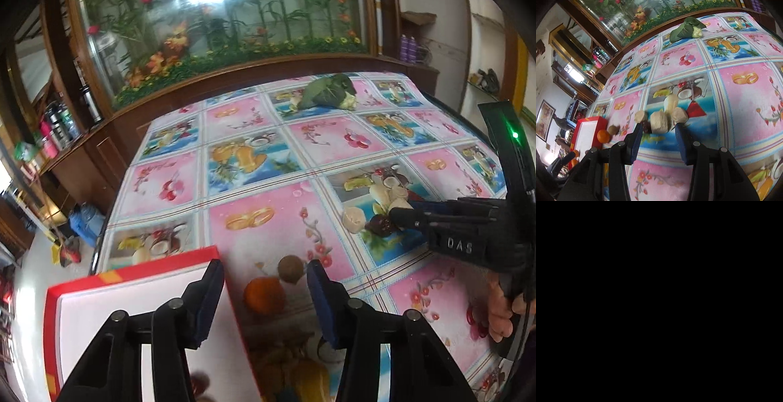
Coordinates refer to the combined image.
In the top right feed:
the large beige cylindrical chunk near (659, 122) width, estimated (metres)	0.025
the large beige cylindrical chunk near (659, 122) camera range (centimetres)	12.3
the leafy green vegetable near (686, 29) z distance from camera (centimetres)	22.2
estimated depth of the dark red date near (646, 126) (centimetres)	14.8
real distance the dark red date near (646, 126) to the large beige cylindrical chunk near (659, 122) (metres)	0.035
